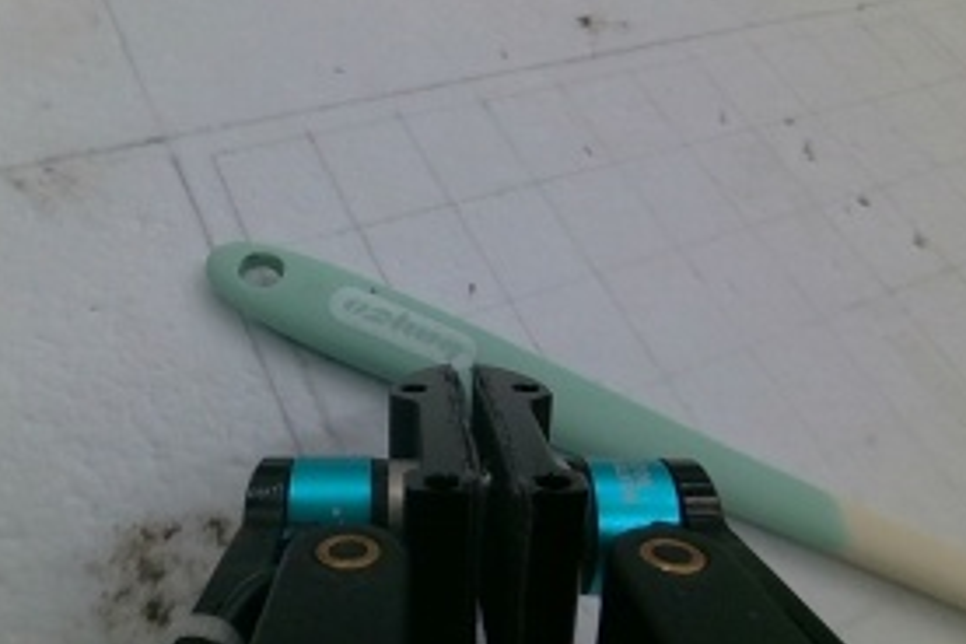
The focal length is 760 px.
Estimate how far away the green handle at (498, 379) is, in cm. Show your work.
Actual size ≈ 11.4 cm
Edge pixels: (208, 259), (845, 524)
Size in pixels = √((845 − 208)² + (524 − 259)²) = 690 px
Depth = focal length × actual size ÷ size in pixels = 760 × 11.4 ÷ 690 = 12.6 cm
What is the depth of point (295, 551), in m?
0.069
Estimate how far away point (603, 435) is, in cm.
11.1
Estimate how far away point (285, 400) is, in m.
0.122
